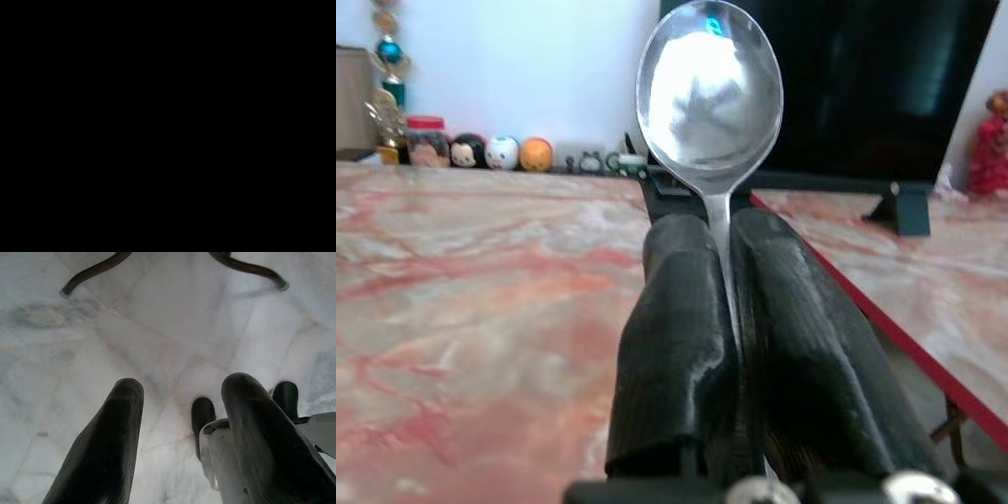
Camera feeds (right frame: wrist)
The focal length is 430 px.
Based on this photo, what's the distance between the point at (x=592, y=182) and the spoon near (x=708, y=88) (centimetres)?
I'd say 70.5 centimetres.

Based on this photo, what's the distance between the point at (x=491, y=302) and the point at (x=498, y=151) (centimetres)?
I'd say 111.4 centimetres.

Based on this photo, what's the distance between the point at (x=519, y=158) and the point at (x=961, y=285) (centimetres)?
I'd say 127.7 centimetres.

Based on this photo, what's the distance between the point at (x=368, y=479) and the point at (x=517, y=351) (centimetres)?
I'd say 11.8 centimetres.

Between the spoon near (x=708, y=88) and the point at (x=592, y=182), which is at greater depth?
Probably the point at (x=592, y=182).

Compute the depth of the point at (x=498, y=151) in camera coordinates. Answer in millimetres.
Roughly 1357 millimetres from the viewpoint.

